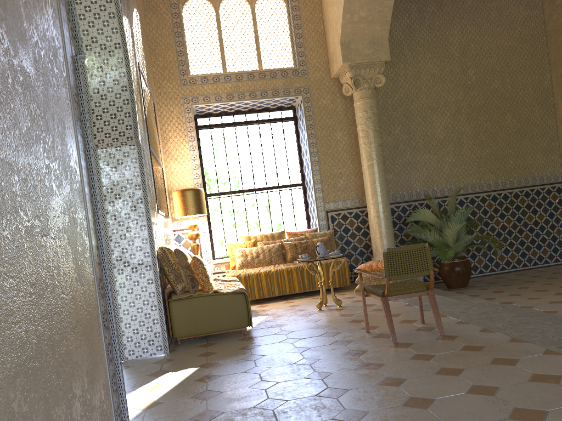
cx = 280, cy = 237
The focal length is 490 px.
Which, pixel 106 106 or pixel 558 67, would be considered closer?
pixel 106 106

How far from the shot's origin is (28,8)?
2698 millimetres

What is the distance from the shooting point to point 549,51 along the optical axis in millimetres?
13565

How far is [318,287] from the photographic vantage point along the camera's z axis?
1121 centimetres

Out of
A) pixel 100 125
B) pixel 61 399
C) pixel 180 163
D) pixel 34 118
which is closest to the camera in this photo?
pixel 61 399

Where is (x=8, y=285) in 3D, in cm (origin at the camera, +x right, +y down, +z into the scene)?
(-110, 19, 196)

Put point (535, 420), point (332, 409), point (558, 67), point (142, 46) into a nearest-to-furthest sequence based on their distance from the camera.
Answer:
1. point (535, 420)
2. point (332, 409)
3. point (142, 46)
4. point (558, 67)

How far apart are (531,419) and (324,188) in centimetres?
947

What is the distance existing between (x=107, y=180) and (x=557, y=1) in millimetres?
12831

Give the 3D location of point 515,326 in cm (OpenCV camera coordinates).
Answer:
(300, 114, 623)

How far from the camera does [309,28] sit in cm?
1259

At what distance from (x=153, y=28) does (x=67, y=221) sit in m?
10.6

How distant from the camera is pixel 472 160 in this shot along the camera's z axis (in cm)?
1326

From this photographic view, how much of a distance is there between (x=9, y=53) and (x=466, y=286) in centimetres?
1119

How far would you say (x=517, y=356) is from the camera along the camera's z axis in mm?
5029

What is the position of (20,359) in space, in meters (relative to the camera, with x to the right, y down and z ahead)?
(-1.06, 0.50, 1.98)

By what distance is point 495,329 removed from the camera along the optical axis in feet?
20.4

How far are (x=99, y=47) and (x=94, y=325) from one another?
5111mm

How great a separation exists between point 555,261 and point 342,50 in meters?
8.32

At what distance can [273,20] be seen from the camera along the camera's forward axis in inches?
500

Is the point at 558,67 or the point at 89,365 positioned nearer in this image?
the point at 89,365

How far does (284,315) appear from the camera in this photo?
30.0 ft

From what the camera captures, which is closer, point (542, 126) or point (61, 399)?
point (61, 399)
